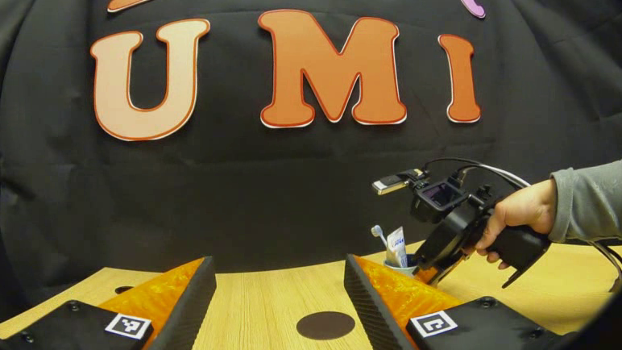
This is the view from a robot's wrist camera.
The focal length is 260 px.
- Quick one: depth of pixel 278,43? Measure in inches.
- In camera coordinates, pixel 278,43 has a depth of 20.3 in.
- what is distance between pixel 203,24 and the coaster located at 325,325
Measure in inches.
- The vector from pixel 203,24 to the coaster located at 325,325 has a length of 30.7 in.
- Less than 30 in from the camera: is that where the coaster located at 325,325 is? (Y/N)
- Y
- Judge whether pixel 204,38 lies more than 10 in away from the camera. (Y/N)
- Y
- Report the depth value at pixel 219,204. Measure in inches.
- Pixel 219,204 is at a depth of 21.8 in.
- What distance separates pixel 203,24 from the camera? Measure in inches.
- The estimated depth of pixel 203,24 from the camera is 18.7 in.
- Check which of pixel 450,42 and pixel 181,179 is farther from the camera.
- Between pixel 181,179 and pixel 450,42, the one that lies farther from the camera is pixel 450,42.
